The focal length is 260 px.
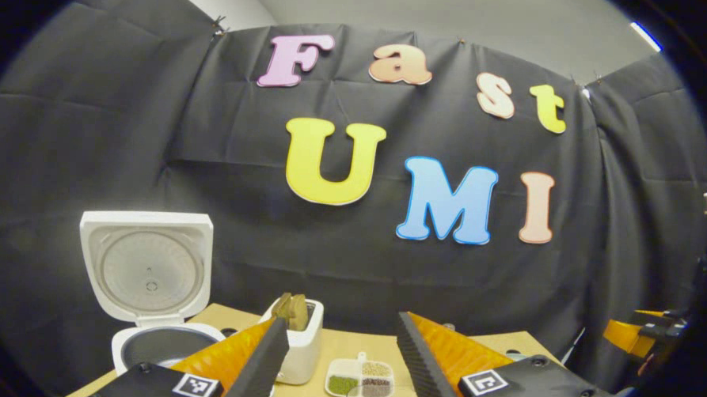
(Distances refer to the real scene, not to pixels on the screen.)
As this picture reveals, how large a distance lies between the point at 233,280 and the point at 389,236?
64.9 cm

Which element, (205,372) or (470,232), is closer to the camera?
(205,372)

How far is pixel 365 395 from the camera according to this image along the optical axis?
1.360 ft

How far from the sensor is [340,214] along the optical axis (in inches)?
35.14

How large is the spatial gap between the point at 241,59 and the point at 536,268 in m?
1.705

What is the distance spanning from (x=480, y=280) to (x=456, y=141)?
24.31 inches

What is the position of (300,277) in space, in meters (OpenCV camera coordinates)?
(-0.196, 0.337, 0.884)

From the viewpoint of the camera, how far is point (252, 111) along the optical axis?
0.920m

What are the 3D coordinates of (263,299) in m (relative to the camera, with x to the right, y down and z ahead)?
(-0.355, 0.454, 0.881)

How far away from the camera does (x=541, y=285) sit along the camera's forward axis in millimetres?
830

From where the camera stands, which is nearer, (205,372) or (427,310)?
(205,372)

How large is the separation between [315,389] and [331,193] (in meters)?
0.709

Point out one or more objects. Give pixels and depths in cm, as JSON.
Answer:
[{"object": "white rice cooker", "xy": [165, 345], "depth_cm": 32.8}, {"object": "white chopstick holder", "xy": [302, 353], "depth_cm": 43.4}]

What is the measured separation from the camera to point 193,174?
89.0 centimetres

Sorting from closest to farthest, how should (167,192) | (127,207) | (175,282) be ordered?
(175,282)
(127,207)
(167,192)

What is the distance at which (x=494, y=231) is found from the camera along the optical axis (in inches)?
33.87

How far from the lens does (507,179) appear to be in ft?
2.862

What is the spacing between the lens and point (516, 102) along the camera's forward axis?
89.3 cm
